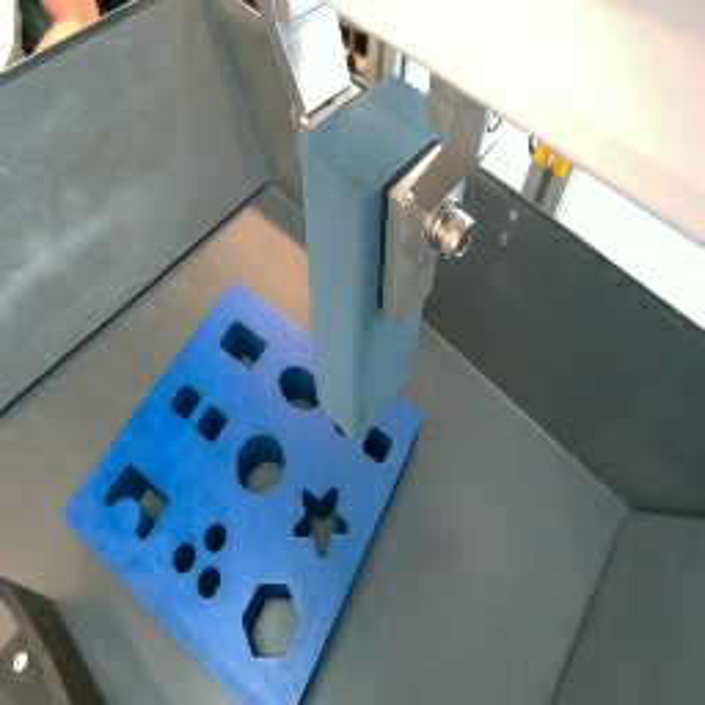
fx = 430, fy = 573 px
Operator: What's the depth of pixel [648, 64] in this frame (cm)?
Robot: 6 cm.
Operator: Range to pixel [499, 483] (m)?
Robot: 0.42 m.
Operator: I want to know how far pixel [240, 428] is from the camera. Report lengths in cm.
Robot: 39 cm.
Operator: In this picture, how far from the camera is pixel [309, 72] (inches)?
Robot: 5 in.
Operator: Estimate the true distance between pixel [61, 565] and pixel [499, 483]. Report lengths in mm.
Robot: 413 mm.
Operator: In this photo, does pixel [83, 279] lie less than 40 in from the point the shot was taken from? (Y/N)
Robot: Y.
